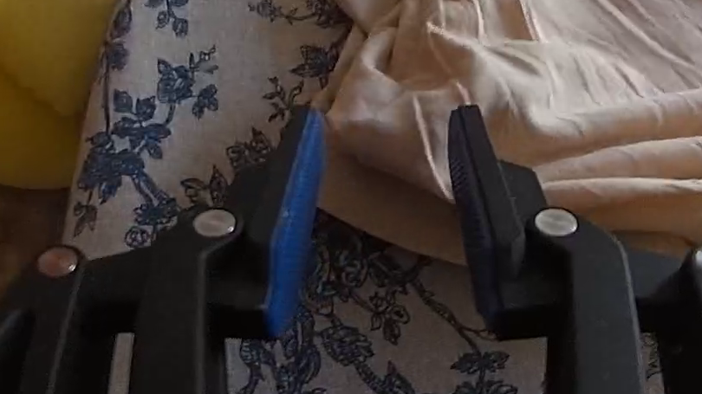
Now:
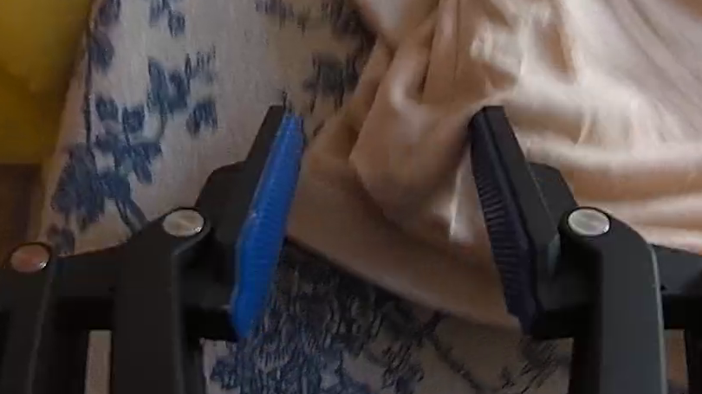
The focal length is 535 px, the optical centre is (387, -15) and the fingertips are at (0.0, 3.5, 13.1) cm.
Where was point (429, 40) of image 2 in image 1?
[396, 20]
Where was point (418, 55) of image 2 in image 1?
[386, 33]
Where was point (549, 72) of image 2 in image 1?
[508, 41]
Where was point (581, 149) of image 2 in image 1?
[544, 107]
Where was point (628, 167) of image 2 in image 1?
[594, 118]
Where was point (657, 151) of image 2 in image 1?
[623, 103]
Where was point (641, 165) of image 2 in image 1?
[608, 115]
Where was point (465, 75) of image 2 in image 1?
[428, 47]
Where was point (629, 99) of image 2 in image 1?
[592, 60]
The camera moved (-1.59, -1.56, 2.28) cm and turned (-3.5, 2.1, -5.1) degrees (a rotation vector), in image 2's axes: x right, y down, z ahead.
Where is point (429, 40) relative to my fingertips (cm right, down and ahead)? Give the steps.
Same point in image 1: (396, 20)
Lens distortion: small
Corrected for the turn = (396, 20) rotated by (3.5, -2.1, 5.1) degrees = (375, -13)
Disparity in x = 375 - 429 = -54 px
Pixels from centre = 375 - 387 = -12 px
Depth = (focal length × move right - pixels from centre × move ahead) / disparity = (535 × (-1.59) - (-12) × 2.28) / (-54) = (-850.65 - (-27.36)) / (-54) = -823.29 / (-54) = 15.2 cm
Right of the camera = (x - centre x) × depth / focal length = (429 - 387) × 15.2 / 535 = 1.2 cm
Down from the camera = (y - centre y) × depth / focal length = (40 - (-15)) × 15.2 / 535 = 1.6 cm
Offset = (right, down, depth) - fingertips = (1.2, 1.6, 15.2) - (0.0, 3.5, 13.1) = (1.2, -1.9, 2.1) cm
Between the fingers? no
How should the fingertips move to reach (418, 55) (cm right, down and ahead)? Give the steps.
Same point in image 1: (386, 33)
Lens distortion: small
Corrected for the turn = (386, 33) rotated by (3.5, -2.1, 5.1) degrees = (364, -1)
Disparity in y = -1 - 55 = -56 px
Pixels from centre = -1 - (-15) = 14 px
Depth = (focal length × move down - pixels from centre × move ahead) / disparity = (535 × (-1.56) - 14 × 2.28) / (-56) = (-834.6 - 31.92) / (-56) = -866.52 / (-56) = 15.5 cm
Right of the camera = (x - centre x) × depth / focal length = (418 - 387) × 15.5 / 535 = 0.9 cm
Down from the camera = (y - centre y) × depth / focal length = (55 - (-15)) × 15.5 / 535 = 2.0 cm
Offset = (right, down, depth) - fingertips = (0.9, 2.0, 15.5) - (0.0, 3.5, 13.1) = (0.9, -1.5, 2.4) cm
Between the fingers? no
